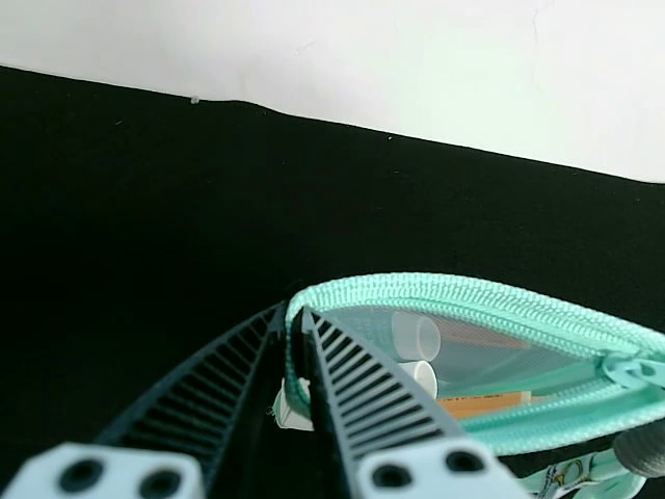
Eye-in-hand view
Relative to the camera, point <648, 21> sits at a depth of 32cm.
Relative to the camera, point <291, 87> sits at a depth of 28cm.
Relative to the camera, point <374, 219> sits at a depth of 27cm.
